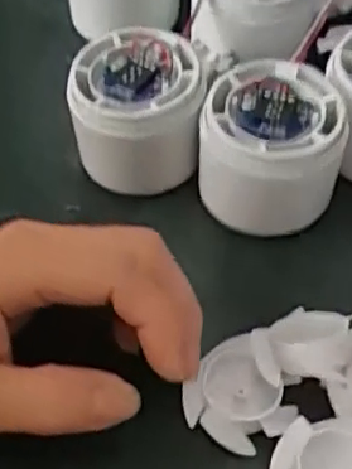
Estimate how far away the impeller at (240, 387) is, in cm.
27.2
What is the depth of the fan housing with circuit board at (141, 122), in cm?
33.3
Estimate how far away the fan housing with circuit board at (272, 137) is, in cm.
32.1
